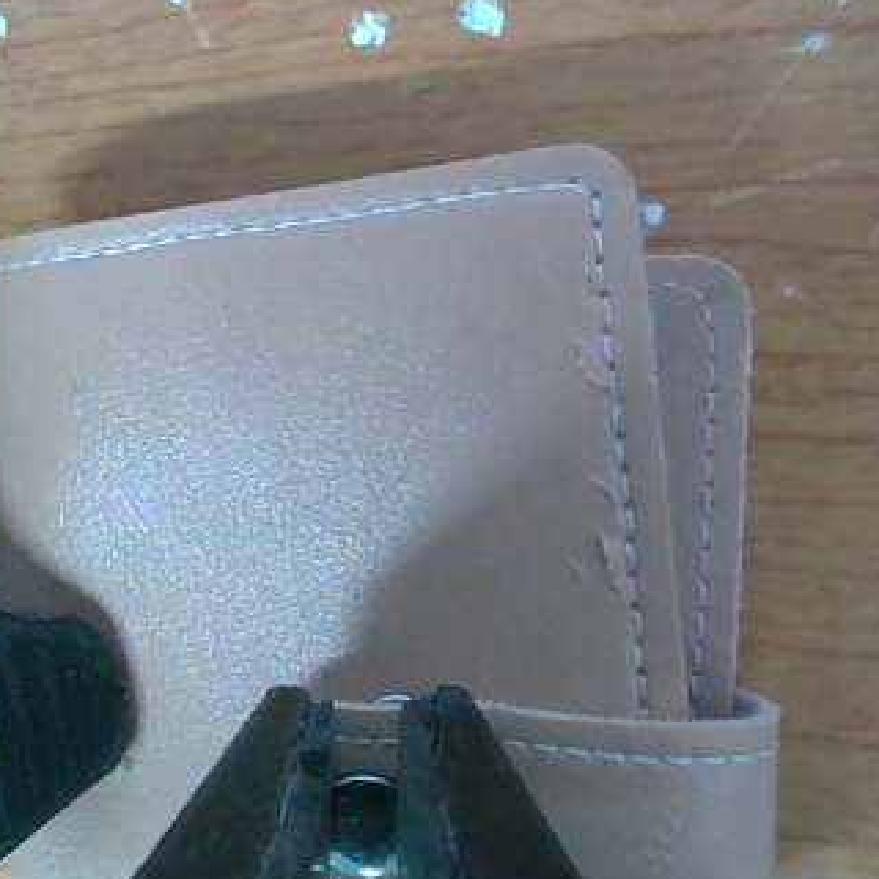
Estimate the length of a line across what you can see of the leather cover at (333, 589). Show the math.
True span ≈ 7.1 cm
Endpoints: (46, 609), (737, 563)
Span in the image = √((737 − 46)² + (609 − 563)²) = 693 px
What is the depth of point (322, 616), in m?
0.100
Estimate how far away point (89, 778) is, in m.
0.109
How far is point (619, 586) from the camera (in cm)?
9.1
